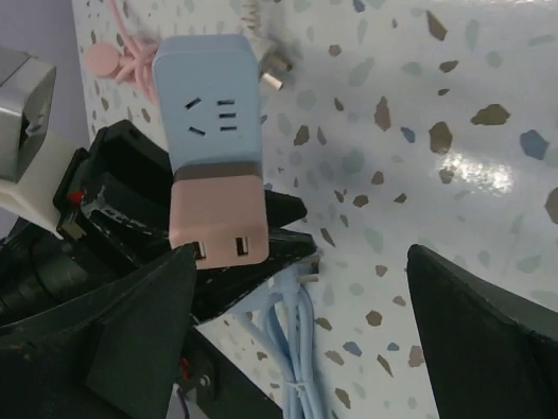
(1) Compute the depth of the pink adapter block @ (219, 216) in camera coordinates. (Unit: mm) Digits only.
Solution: 176
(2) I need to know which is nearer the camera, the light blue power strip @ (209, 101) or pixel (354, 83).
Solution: light blue power strip @ (209, 101)
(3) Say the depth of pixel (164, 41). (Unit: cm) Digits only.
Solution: 18.0
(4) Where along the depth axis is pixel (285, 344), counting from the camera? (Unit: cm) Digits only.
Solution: 38.3
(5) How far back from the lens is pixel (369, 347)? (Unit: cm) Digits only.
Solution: 32.0
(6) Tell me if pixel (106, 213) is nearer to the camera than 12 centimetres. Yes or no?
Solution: No
